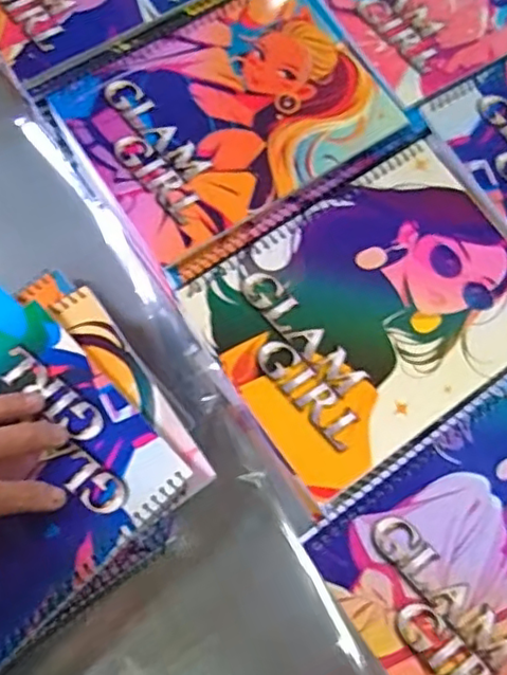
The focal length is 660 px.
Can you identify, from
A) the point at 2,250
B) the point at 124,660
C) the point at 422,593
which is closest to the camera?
the point at 422,593

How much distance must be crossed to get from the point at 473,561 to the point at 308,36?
1.137 ft

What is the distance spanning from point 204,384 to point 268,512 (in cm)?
9.2

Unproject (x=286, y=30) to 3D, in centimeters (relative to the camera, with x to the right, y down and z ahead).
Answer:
(2.3, -21.7, 44.4)

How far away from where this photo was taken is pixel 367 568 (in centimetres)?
36.5

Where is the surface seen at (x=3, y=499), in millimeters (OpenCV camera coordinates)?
(-135, 86, 355)

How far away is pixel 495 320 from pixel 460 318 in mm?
21

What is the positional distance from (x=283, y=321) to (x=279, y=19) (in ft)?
0.72

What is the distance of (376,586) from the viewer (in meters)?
0.36

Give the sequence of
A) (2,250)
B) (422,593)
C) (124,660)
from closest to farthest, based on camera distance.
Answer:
(422,593), (124,660), (2,250)

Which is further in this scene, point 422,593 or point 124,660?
point 124,660

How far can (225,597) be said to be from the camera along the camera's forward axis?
424 millimetres

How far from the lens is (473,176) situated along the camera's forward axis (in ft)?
1.43

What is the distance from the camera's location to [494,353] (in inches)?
15.80

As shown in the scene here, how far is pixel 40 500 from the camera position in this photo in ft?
1.19

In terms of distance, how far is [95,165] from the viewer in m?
0.41

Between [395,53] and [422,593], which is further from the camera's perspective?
[395,53]

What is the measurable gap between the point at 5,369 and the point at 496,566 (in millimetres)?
298

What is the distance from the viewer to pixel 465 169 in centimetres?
43.5

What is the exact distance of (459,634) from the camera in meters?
0.36

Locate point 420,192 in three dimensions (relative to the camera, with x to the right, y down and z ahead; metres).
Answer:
(0.108, -0.095, 0.425)

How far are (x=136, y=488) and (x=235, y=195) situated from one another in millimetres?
189
